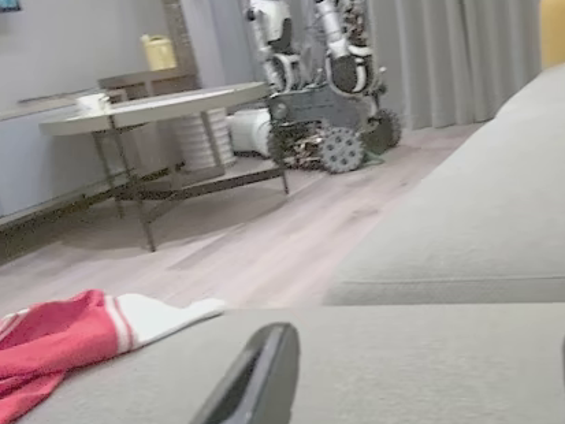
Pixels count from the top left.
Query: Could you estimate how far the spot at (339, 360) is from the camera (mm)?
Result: 458 millimetres.
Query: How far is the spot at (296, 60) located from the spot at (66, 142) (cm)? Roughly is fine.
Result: 152 centimetres.
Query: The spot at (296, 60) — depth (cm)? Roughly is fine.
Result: 393 centimetres.
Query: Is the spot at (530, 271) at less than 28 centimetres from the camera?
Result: No.
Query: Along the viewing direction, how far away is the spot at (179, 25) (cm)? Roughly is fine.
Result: 369 centimetres.
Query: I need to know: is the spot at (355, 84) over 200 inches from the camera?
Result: No.
